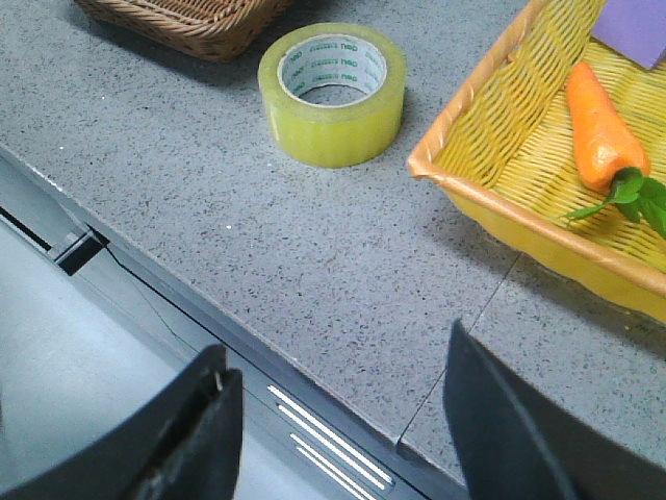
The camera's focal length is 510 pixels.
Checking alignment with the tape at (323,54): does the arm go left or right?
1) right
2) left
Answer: 2
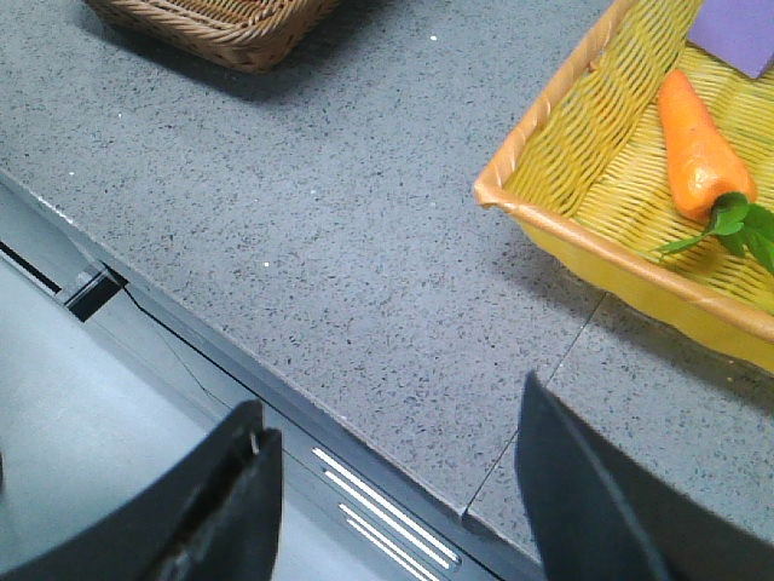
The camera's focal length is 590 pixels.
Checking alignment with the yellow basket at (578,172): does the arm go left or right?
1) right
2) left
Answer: 1
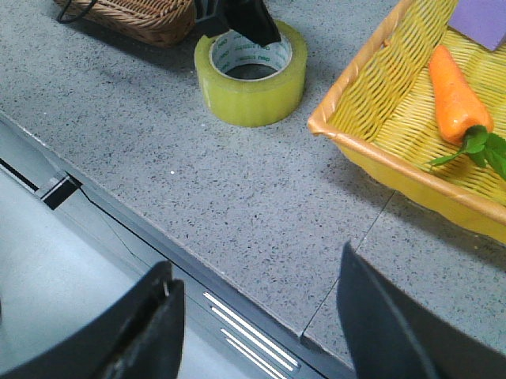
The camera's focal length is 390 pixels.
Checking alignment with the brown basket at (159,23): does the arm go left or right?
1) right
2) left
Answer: 2
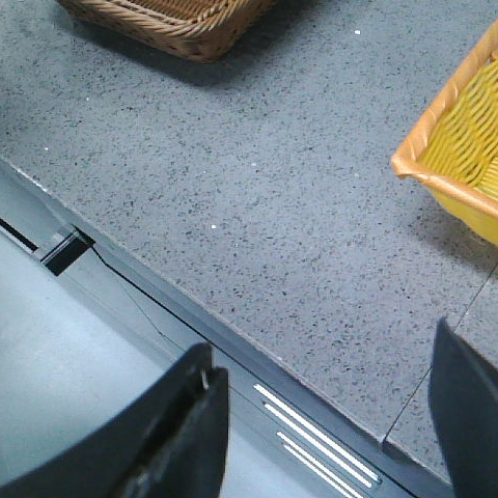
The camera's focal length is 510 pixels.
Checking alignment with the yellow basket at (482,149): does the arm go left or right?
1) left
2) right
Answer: 2
